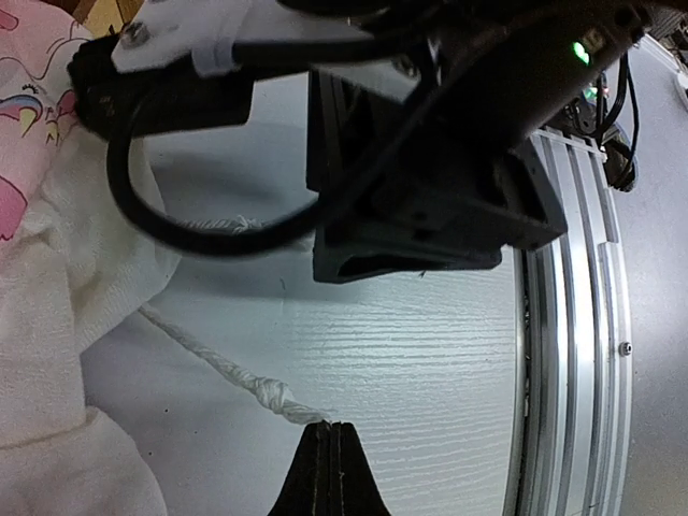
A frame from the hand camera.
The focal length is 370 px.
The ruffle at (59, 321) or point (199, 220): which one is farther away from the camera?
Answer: Point (199, 220)
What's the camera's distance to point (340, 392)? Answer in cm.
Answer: 18.5 centimetres
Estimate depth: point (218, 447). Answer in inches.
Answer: 6.5 inches
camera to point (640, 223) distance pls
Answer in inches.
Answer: 10.0 inches
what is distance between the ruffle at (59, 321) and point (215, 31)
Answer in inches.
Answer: 4.0 inches
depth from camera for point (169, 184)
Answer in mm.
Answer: 195 millimetres
